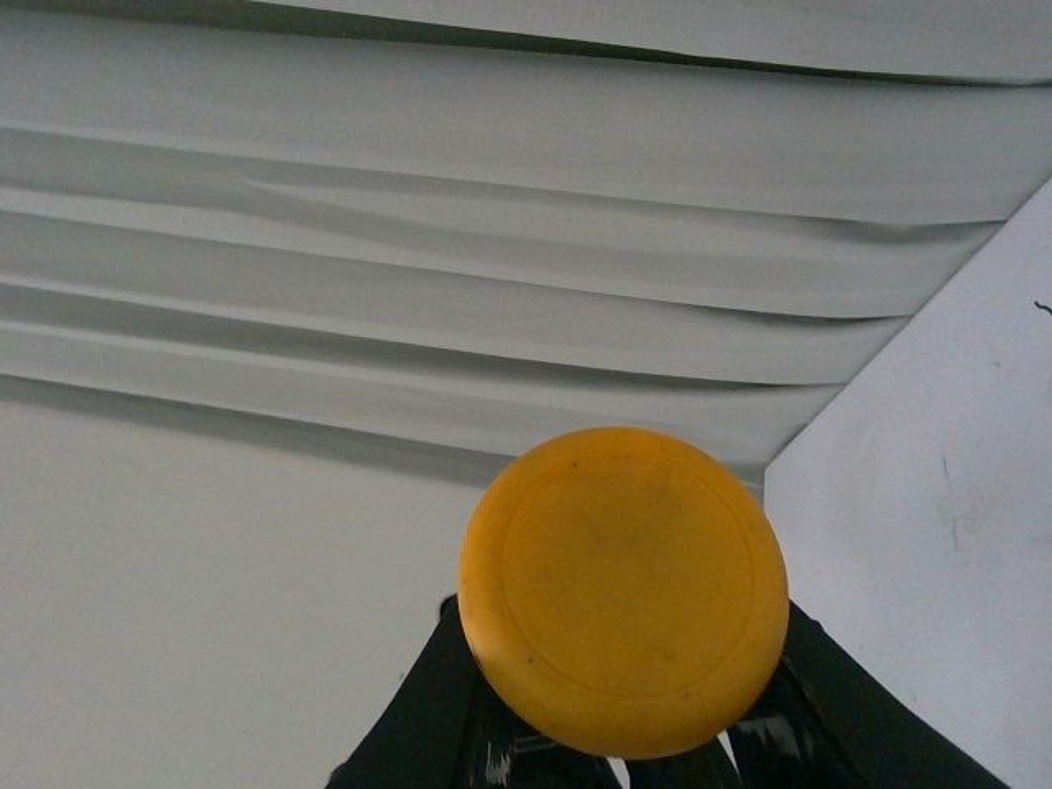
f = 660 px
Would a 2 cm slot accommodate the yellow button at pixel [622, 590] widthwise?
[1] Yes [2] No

[2]

